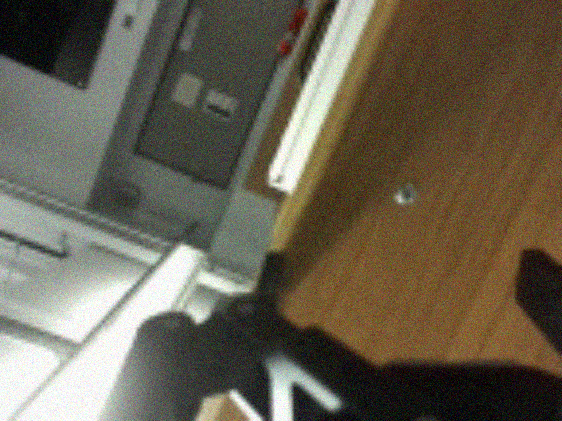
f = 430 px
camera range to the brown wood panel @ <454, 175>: 17.2 centimeters
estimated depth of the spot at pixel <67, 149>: 362.0 centimeters
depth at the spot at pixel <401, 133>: 16.5 centimeters
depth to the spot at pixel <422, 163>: 16.9 centimeters
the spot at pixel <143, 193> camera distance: 395.5 centimeters
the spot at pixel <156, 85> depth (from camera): 379.9 centimeters
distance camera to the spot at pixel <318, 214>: 16.7 centimeters
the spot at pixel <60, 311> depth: 200.7 centimeters
